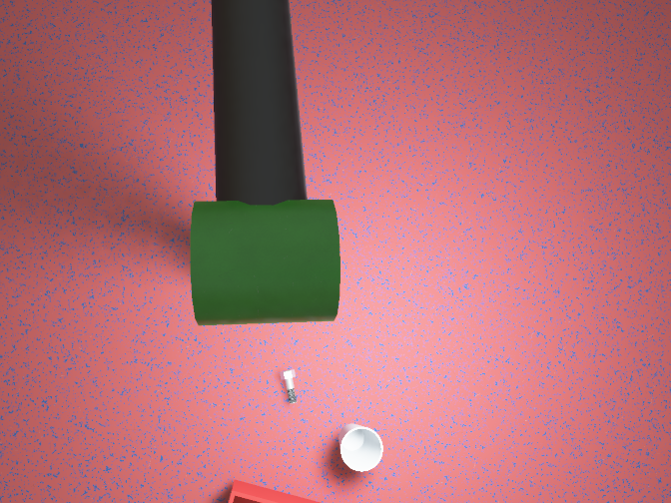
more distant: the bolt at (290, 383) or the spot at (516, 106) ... The spot at (516, 106)
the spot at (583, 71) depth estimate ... 126 cm
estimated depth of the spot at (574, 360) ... 116 cm
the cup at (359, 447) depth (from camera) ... 107 cm
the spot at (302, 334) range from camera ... 109 cm
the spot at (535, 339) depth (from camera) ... 115 cm
